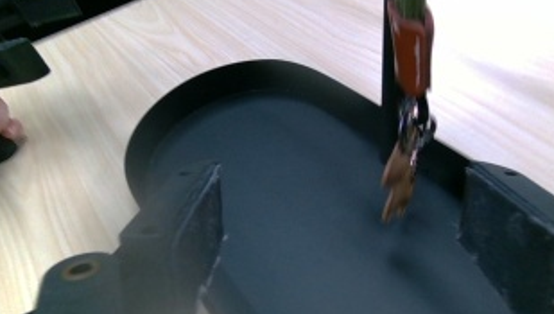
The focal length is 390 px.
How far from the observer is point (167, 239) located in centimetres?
7.1

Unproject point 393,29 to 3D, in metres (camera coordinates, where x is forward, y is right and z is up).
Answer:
(0.146, 0.045, 0.049)

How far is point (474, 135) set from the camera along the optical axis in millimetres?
262

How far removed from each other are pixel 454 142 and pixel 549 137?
63 mm

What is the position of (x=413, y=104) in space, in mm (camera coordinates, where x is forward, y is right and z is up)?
(171, 61, 23)

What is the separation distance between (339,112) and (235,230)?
115 millimetres

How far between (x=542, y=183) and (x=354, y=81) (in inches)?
6.25

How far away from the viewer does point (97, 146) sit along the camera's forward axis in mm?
319

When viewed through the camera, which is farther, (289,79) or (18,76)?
(289,79)

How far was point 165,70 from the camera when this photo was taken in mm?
378

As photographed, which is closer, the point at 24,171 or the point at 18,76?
the point at 18,76

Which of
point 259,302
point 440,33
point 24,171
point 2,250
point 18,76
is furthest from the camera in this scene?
point 440,33

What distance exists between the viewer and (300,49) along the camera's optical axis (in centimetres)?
36.8

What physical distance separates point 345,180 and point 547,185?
0.407ft

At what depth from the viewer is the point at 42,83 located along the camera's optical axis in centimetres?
39.7

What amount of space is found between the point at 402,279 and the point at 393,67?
111 millimetres

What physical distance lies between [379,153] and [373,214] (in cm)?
4.9

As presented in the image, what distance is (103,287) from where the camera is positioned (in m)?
0.063

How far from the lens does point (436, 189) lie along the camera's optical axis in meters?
0.233

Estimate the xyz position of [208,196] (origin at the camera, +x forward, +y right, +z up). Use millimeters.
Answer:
(92, -16, -9)

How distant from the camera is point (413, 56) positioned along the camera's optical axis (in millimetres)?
147

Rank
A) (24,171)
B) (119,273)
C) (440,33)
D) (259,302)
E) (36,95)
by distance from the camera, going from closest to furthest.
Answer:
(119,273), (259,302), (24,171), (440,33), (36,95)
